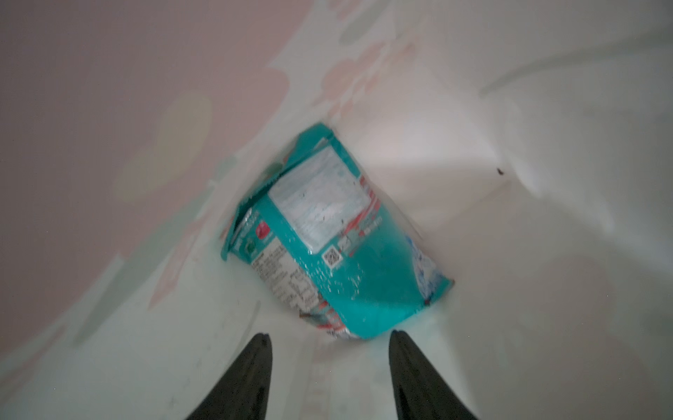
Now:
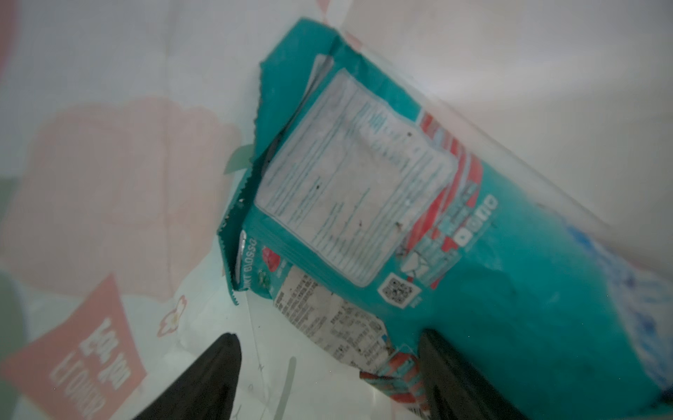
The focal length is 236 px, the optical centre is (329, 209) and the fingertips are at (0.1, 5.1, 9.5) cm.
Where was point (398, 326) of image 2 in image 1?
[327, 279]
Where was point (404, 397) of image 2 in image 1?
[325, 326]
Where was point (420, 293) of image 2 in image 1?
[342, 260]
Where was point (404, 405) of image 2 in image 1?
[324, 330]
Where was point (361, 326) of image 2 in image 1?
[306, 283]
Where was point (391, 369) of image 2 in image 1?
[319, 309]
